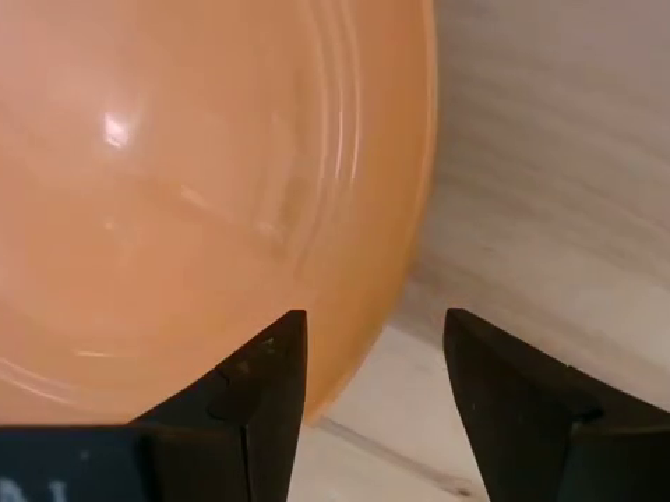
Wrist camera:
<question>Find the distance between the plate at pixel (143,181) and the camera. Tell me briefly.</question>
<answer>Roughly 16.3 centimeters from the viewpoint.</answer>
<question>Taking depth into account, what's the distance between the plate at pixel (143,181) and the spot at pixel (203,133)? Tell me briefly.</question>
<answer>It comes to 3.0 centimeters.</answer>
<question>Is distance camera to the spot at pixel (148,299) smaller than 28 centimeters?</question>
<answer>yep</answer>
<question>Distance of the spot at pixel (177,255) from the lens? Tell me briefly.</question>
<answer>16.5 centimeters from the camera.</answer>
